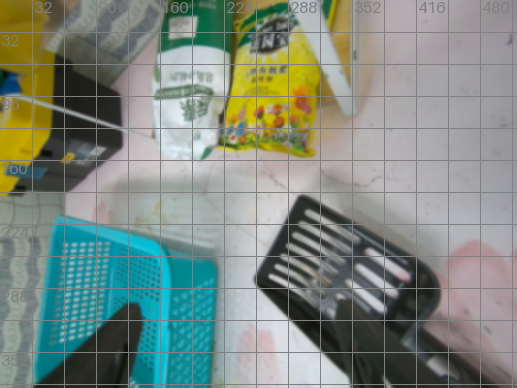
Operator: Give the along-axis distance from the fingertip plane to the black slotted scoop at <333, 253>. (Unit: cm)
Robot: The black slotted scoop at <333, 253>: 9 centimetres.
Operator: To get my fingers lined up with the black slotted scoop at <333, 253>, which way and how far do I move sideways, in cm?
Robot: Should be 9 centimetres right.
